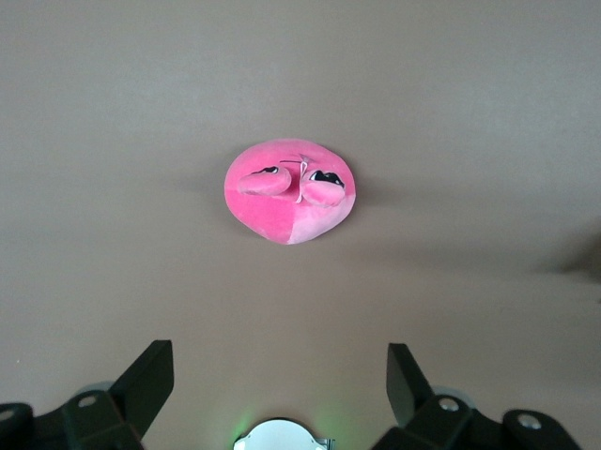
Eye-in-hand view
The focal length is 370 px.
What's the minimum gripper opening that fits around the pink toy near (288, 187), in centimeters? ~17.7 cm.
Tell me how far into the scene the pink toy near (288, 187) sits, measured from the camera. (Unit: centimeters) ~41.9 cm.
